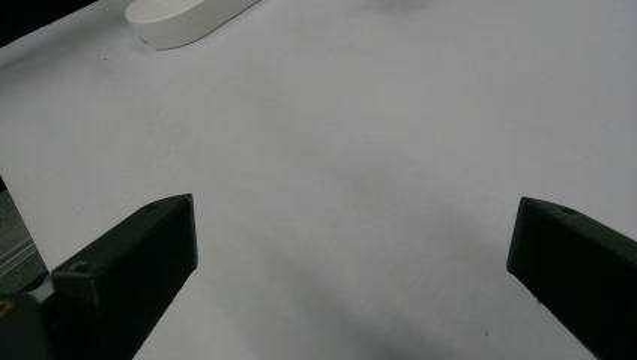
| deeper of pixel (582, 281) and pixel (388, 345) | pixel (388, 345) |
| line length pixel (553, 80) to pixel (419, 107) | 8.0cm |
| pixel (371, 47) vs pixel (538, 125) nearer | pixel (538, 125) |
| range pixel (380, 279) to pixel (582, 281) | 8.9cm |
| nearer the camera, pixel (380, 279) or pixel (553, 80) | pixel (380, 279) |
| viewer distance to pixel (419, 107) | 20.8cm |
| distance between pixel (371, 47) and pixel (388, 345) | 21.3cm |
